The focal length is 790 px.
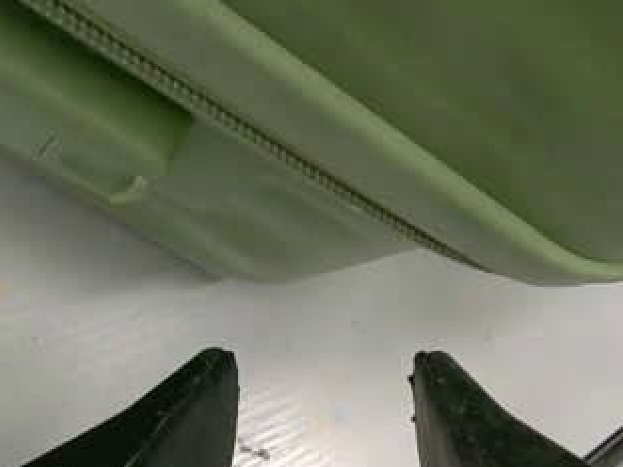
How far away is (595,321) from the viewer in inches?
13.61

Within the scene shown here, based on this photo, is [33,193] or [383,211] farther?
[33,193]

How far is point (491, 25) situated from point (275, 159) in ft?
0.162

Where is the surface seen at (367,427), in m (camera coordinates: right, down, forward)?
(0.019, 0.067, 0.266)

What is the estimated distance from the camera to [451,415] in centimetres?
10.6

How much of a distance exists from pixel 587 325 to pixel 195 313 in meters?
0.189

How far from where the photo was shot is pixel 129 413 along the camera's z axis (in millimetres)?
111

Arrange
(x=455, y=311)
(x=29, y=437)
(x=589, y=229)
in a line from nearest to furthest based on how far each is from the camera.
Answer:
(x=589, y=229)
(x=29, y=437)
(x=455, y=311)

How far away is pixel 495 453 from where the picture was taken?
9.2 centimetres

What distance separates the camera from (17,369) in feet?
0.690

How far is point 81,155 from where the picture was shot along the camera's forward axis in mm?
145

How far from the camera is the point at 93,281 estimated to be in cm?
22.7

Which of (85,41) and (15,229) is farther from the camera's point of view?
(15,229)

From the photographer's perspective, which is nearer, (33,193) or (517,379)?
(33,193)

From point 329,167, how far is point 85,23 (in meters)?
0.043

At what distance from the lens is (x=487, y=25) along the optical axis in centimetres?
9.6

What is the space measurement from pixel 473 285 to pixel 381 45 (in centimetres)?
21.6

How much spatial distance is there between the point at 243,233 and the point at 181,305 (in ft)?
0.189

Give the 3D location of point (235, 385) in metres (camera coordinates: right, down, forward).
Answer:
(-0.014, 0.028, 0.145)

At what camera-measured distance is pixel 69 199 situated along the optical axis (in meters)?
0.229

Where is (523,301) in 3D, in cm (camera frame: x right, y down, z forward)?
(8.9, 2.9, 32.3)

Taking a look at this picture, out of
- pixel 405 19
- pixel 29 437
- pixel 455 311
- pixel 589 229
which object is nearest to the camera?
pixel 405 19

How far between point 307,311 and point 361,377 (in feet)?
0.101
